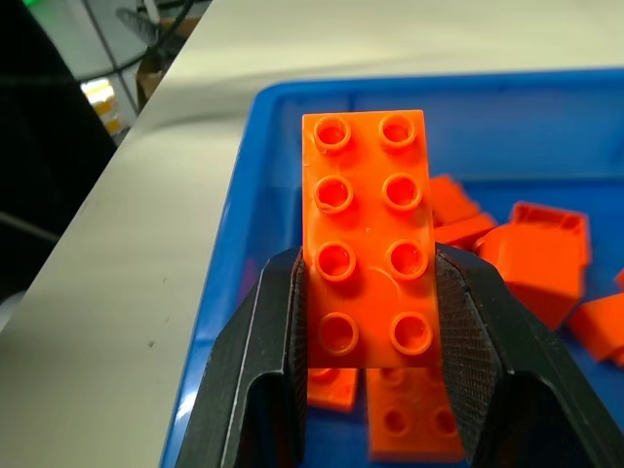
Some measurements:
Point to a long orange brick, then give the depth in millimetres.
<368, 239>, 89 mm
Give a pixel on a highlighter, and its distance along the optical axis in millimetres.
no highlighter in view
